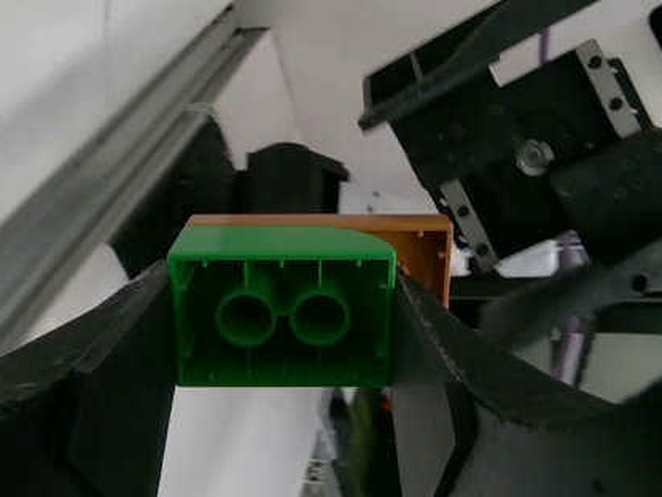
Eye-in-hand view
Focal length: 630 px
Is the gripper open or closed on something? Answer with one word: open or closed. Closed
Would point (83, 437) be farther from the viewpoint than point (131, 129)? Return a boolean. false
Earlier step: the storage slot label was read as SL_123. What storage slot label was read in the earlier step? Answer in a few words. SL_123
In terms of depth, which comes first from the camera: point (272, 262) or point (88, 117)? point (272, 262)
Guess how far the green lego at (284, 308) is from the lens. 13.1 centimetres
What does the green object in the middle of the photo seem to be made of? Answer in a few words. Molded plastic
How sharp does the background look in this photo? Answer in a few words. Somewhat blurry and soft
